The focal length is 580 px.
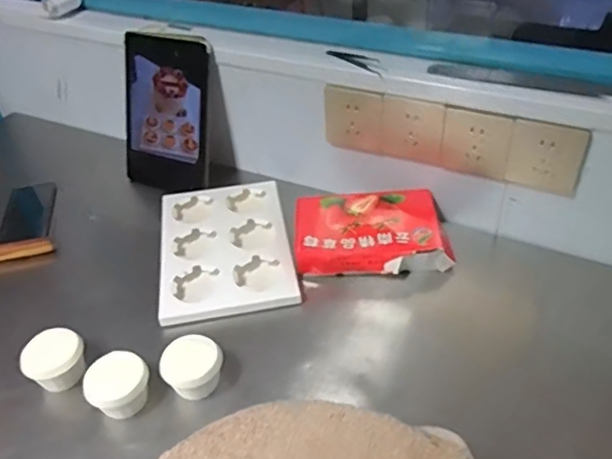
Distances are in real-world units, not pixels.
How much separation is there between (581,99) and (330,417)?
473mm

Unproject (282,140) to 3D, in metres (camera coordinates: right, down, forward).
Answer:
(-0.039, -0.147, 0.953)

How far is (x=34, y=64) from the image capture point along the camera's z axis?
1068 mm

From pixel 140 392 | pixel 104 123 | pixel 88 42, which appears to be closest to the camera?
pixel 140 392

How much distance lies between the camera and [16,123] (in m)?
1.142

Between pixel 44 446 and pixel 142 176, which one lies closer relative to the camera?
pixel 44 446

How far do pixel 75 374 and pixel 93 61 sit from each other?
0.646 metres

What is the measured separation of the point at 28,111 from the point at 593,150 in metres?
1.012

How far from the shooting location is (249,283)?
0.775 m

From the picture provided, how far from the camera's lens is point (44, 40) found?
3.355 ft

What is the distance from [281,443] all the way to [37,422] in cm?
34.3

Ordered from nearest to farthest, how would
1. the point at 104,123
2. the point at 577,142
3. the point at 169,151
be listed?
1. the point at 577,142
2. the point at 169,151
3. the point at 104,123

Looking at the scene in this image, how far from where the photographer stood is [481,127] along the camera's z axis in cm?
72.5

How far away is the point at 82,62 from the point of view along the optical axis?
105.9 cm

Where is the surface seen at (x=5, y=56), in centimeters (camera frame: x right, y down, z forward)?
(-56.6, -32.5, 108.5)

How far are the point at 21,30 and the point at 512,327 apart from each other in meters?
0.969

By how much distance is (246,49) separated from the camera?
84.7 centimetres

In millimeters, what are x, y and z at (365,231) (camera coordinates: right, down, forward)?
(80, 3, 777)

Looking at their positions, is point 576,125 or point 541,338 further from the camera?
point 541,338

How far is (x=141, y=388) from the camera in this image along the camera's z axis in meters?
0.616

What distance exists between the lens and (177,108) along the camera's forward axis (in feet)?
2.904

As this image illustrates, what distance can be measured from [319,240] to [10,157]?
2.338 feet

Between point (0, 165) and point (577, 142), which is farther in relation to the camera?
point (0, 165)
